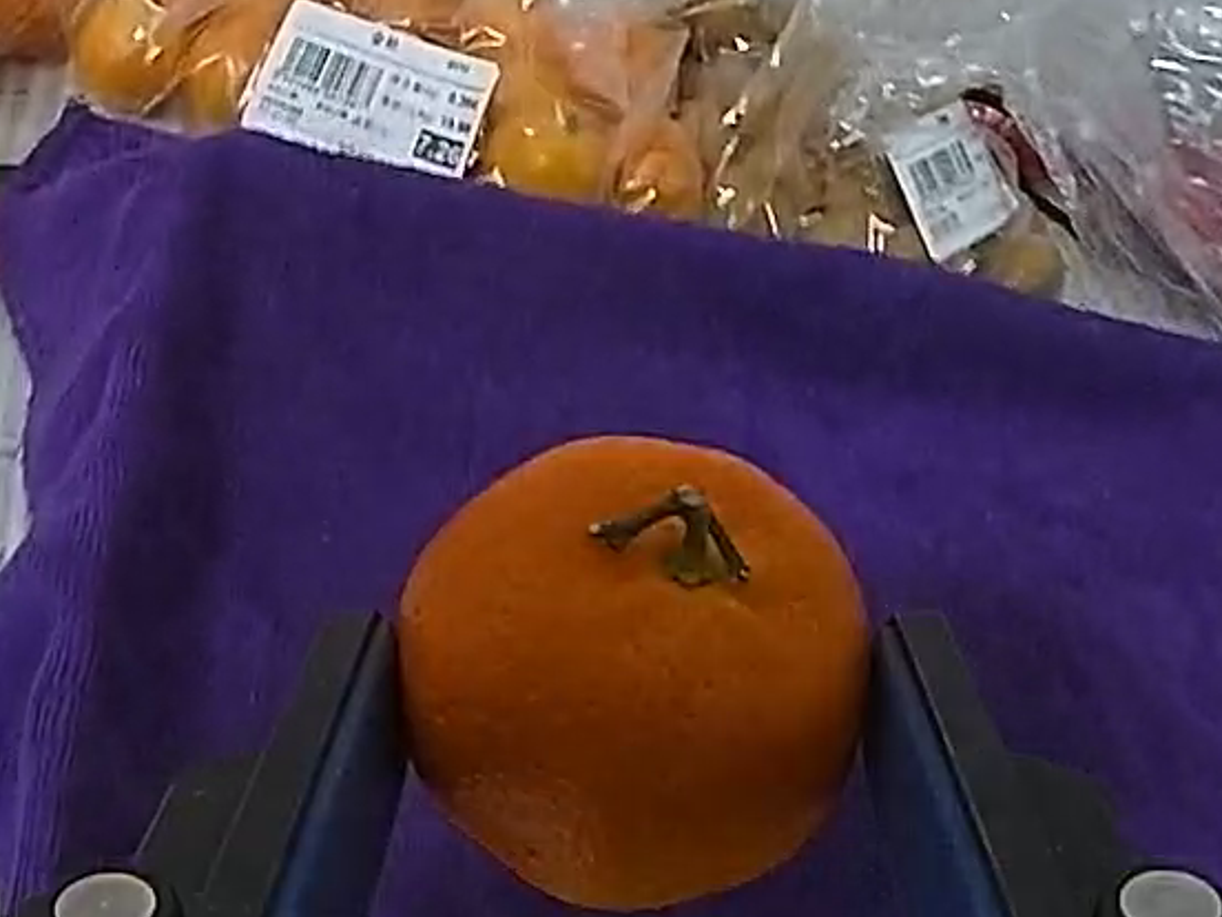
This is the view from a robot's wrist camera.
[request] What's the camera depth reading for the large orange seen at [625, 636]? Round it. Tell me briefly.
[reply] That's 4 inches.
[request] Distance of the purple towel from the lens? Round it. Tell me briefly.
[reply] 13 inches, roughly.
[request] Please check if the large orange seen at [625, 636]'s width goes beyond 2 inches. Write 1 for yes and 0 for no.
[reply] 0
